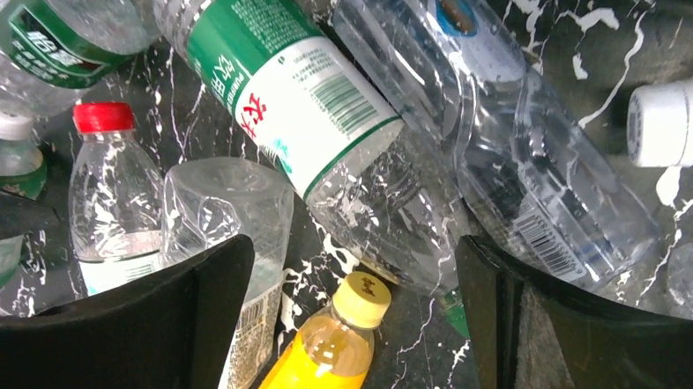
Operator: Say whether the bottle near (x=115, y=179) is less than 9.2 cm from the pincer tips. True or false?
Robot: False
